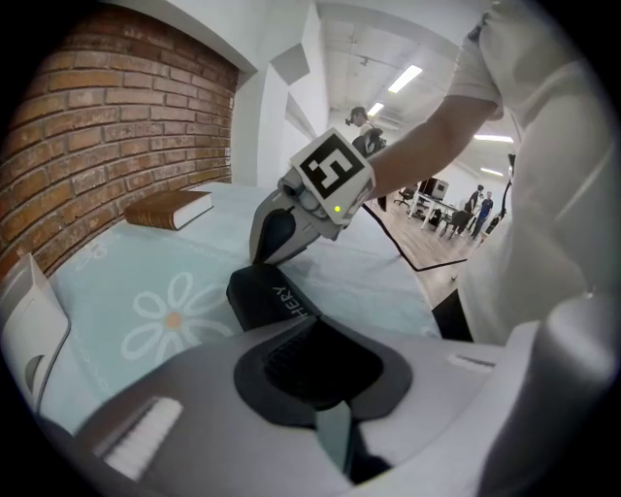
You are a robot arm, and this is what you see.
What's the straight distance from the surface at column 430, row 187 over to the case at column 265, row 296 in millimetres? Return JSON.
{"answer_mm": 4616}
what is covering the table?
a light blue cloth with a flower design
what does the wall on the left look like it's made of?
it looks like it's made of bricks.
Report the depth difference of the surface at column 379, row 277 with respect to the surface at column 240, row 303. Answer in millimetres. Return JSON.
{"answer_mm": 121}
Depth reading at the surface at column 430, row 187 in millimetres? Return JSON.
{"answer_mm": 3097}
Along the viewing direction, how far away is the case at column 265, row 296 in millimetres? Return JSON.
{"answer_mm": 128}
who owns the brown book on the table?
i can't tell who owns it from the photo.
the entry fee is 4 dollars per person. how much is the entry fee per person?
4 dollars
